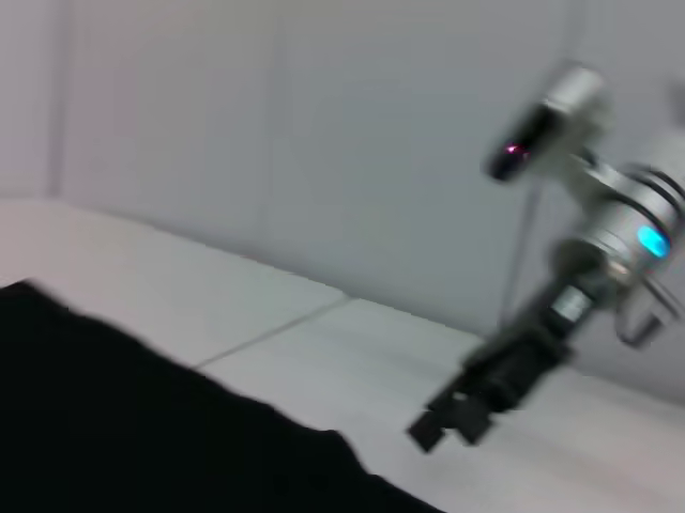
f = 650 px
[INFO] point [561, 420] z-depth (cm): 65.3
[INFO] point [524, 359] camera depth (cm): 43.7
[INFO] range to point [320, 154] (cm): 93.3
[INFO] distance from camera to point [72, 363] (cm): 56.4
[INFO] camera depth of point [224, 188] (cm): 100.7
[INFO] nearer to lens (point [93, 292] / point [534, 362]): point [534, 362]
